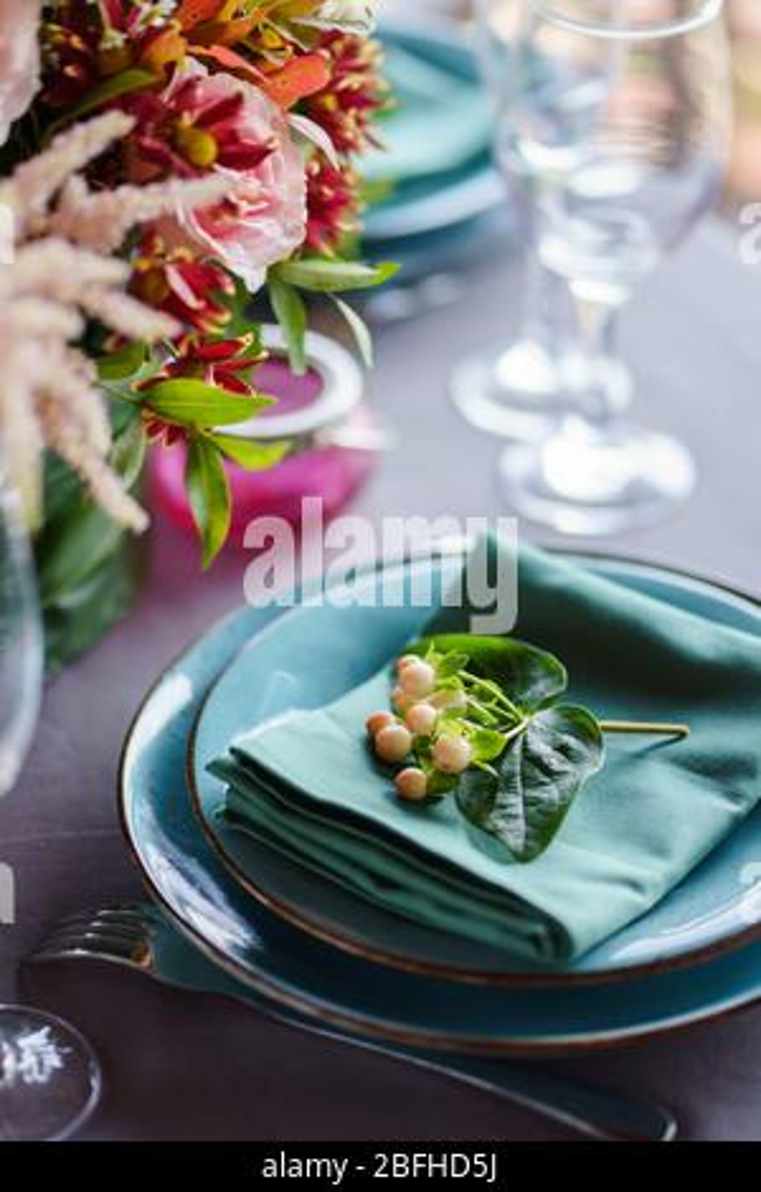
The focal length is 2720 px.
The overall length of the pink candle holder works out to 0.1 m.
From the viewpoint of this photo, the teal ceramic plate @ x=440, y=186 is 1.4 m away.
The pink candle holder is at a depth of 1.2 m.
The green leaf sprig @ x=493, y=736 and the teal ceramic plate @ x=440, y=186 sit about 0.5 m from each other.
